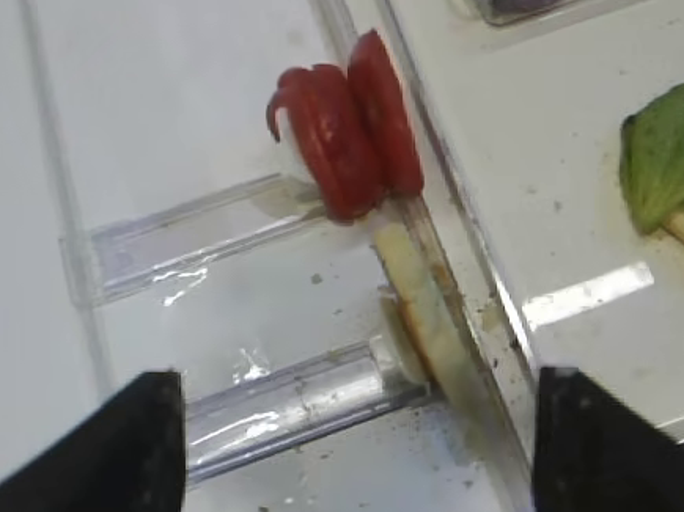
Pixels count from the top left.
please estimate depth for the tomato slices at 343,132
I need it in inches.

13.9 in from the camera.

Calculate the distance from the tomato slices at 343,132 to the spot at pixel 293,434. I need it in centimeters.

About 14.3 cm apart.

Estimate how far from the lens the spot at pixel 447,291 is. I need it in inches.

I'd say 14.9 in.

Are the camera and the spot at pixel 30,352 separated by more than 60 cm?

No.

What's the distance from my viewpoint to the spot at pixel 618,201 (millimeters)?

Roughly 381 mm from the viewpoint.

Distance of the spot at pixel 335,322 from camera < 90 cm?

Yes.

